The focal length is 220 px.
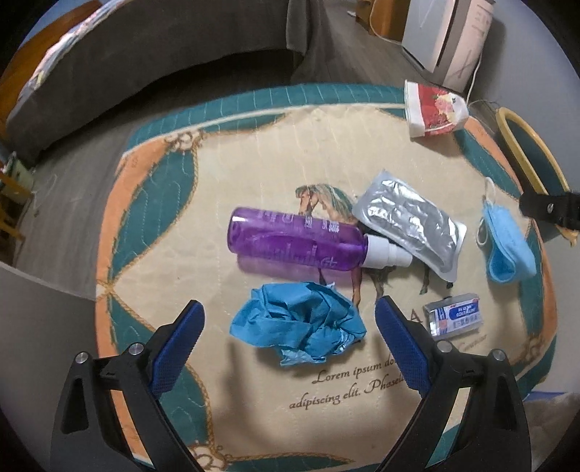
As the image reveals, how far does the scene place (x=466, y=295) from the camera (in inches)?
5.38

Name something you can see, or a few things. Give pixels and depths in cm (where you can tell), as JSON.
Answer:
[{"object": "red-and-white wrapper", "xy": [433, 108], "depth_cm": 18.2}, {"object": "small blue-and-white packet", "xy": [454, 314], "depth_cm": 12.5}, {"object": "blue face mask", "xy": [508, 243]}, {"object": "silver foil pouch", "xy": [409, 223], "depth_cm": 14.5}, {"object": "white appliance", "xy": [450, 39]}, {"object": "grey cover", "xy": [152, 61]}]

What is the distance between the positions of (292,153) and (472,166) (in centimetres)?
20.7

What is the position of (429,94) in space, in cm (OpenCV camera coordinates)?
(16.8, -17.5, 18.7)

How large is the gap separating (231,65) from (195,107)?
73.6cm

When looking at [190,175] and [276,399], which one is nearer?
[276,399]

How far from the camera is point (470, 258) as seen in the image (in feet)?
0.492

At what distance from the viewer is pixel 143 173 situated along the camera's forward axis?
190 mm

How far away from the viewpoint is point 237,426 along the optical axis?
4.42 inches

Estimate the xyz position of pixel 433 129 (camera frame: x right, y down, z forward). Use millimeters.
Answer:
(152, -117, 180)

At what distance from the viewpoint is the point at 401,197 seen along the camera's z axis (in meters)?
0.159

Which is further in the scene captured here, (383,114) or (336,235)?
(383,114)

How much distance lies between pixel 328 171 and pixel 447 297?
0.480 ft

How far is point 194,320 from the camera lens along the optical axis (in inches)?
3.85

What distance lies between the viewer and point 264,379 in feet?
0.418

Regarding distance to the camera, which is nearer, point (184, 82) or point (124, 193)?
point (124, 193)

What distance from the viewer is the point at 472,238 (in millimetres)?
156

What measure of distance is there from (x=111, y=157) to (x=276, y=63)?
27.61 inches
